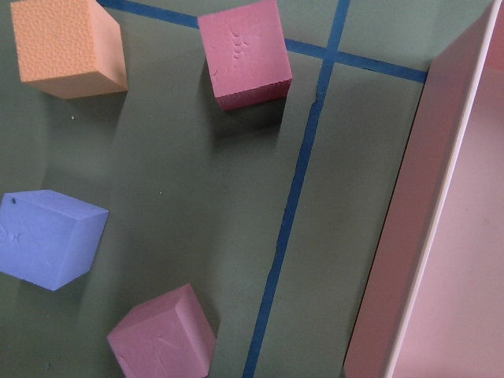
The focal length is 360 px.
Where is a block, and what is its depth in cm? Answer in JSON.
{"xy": [68, 42], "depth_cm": 27.0}
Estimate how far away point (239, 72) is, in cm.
27.1
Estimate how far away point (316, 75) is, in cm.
32.5
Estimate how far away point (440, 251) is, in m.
0.328
